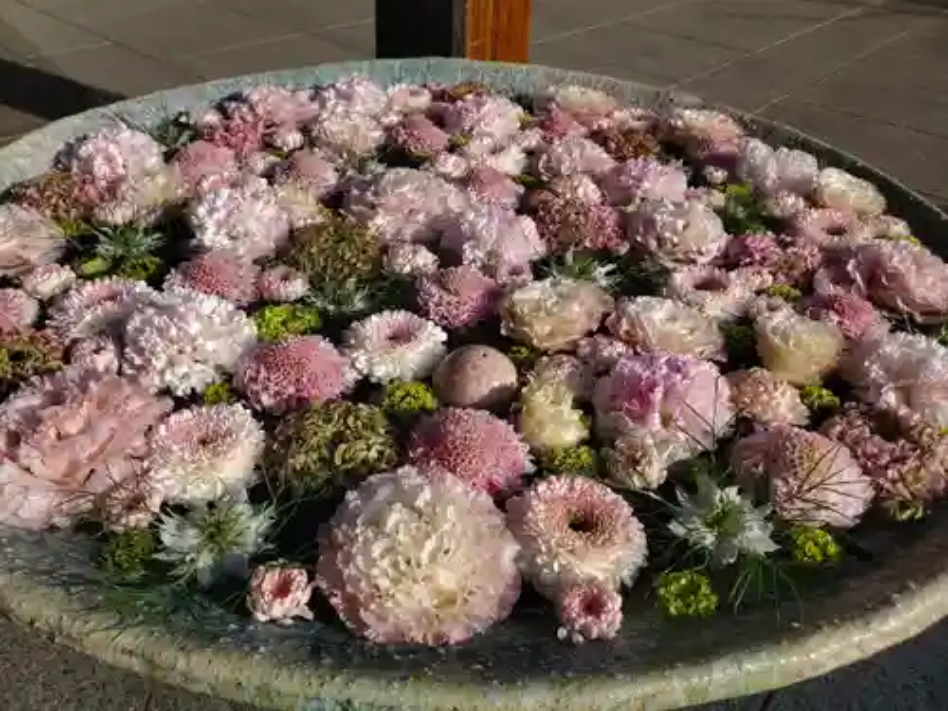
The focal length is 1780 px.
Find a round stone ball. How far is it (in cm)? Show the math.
Pixel: (476, 378)
Opposite edges: (435, 378), (516, 380)
Size in the image = sqrt((516 - 435)**2 + (380 - 378)**2) = 81 px
Actual size ~ 3.8 cm
Depth = focal length * actual size / size in the image = 1780 * 3.8 / 81 = 83.5 cm
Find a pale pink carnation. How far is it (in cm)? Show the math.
Pixel: (418, 560)
Opposite edges: (319, 546), (518, 575)
Size in the image = sqrt((518 - 319)**2 + (575 - 546)**2) = 201 px
Actual size ~ 8.0 cm
Depth = focal length * actual size / size in the image = 1780 * 8.0 / 201 = 70.8 cm
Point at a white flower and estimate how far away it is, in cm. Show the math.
Pixel: (213, 539)
Opposite edges: (156, 556), (272, 522)
Size in the image = sqrt((272 - 156)**2 + (556 - 522)**2) = 121 px
Actual size ~ 5.0 cm
Depth = focal length * actual size / size in the image = 1780 * 5.0 / 121 = 73.6 cm
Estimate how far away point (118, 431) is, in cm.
78.3
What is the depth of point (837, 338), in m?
0.868
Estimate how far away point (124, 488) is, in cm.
76.0
